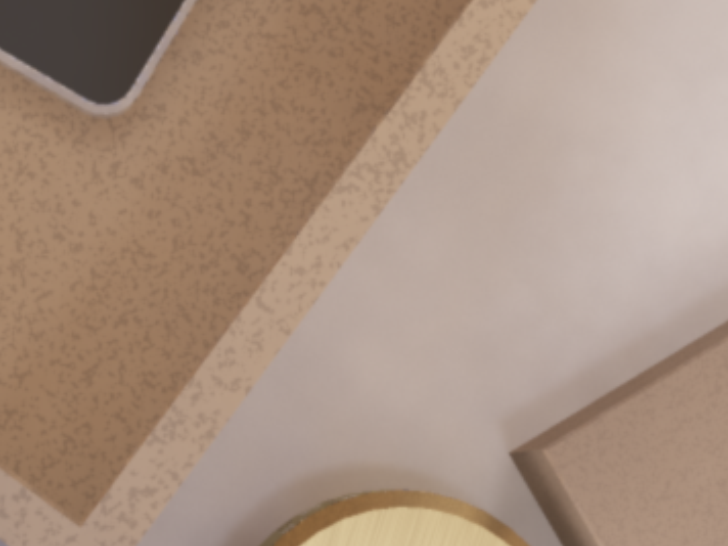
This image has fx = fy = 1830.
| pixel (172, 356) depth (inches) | 18 |
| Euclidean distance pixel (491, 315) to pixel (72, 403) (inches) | 4 |
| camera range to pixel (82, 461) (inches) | 18 |
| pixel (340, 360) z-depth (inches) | 18 |
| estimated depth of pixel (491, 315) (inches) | 19 |
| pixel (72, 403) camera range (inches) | 18 |
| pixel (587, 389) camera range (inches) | 19 |
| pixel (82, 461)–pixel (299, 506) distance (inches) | 2 |
